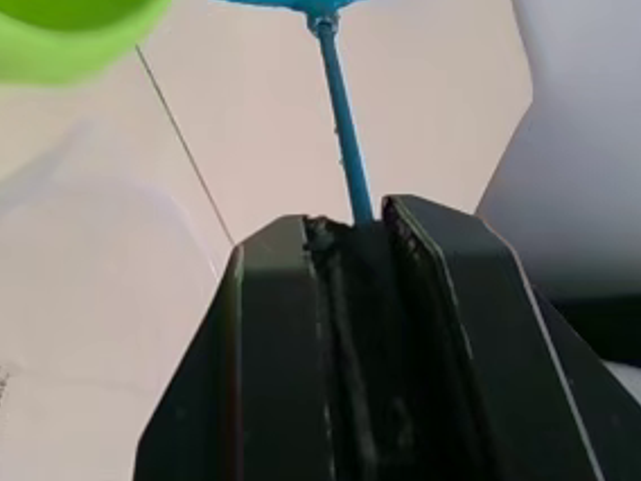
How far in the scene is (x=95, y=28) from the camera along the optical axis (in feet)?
0.651

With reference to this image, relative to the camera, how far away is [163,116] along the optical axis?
347 mm

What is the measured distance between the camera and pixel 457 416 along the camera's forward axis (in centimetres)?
6.2

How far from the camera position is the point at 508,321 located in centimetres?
6.8

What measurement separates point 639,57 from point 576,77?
0.177ft

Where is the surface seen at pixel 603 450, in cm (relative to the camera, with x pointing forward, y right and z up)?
(6.1, 1.9, -1.4)

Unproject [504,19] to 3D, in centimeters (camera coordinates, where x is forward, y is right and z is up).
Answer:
(71.0, 14.6, 17.6)

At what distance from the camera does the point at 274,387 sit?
0.208 feet

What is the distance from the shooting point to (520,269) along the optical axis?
0.073m

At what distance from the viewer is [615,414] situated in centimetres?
6.4

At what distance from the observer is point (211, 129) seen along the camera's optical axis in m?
0.375

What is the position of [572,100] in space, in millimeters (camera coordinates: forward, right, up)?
(758, 212, 118)

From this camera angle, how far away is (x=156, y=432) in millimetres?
64
